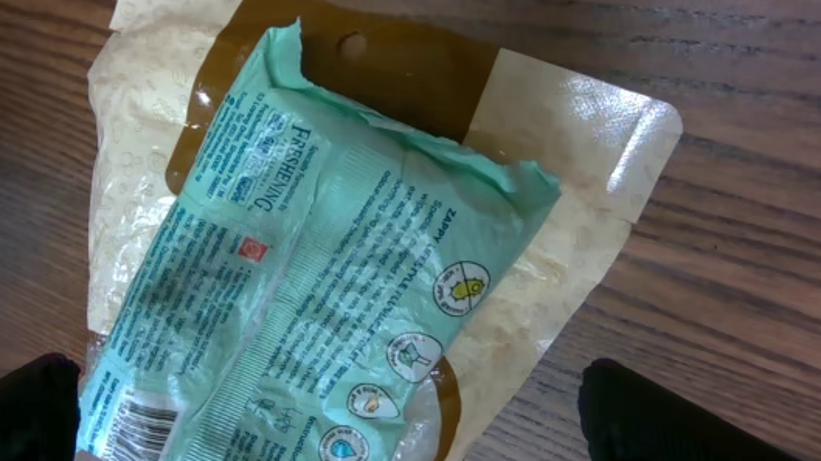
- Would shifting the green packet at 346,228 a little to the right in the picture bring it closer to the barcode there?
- no
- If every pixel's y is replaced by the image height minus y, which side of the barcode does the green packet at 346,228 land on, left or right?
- right
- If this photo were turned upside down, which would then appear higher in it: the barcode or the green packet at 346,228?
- the barcode
